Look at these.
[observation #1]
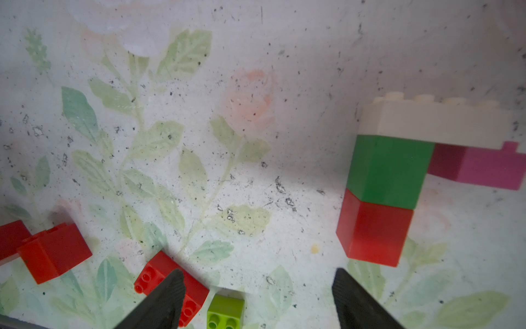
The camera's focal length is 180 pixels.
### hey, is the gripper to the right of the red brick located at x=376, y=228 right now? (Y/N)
N

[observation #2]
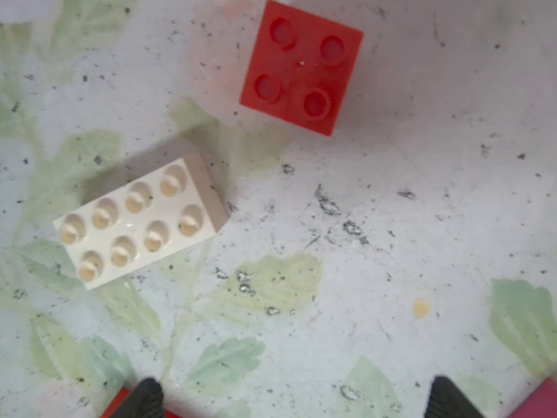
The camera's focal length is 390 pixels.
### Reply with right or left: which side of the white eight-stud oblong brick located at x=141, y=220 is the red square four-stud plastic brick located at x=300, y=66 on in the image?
Right

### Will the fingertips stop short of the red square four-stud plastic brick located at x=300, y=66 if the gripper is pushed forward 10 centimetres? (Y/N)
N

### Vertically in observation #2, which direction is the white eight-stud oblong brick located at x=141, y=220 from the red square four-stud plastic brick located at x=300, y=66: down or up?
Down

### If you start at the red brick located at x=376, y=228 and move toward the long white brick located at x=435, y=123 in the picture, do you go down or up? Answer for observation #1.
Up

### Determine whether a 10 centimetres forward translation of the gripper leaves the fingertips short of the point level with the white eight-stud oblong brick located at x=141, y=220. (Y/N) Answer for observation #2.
N

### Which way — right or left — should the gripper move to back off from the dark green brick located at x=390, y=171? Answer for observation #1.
Left

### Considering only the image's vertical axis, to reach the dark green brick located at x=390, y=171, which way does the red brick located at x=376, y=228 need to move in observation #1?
Up

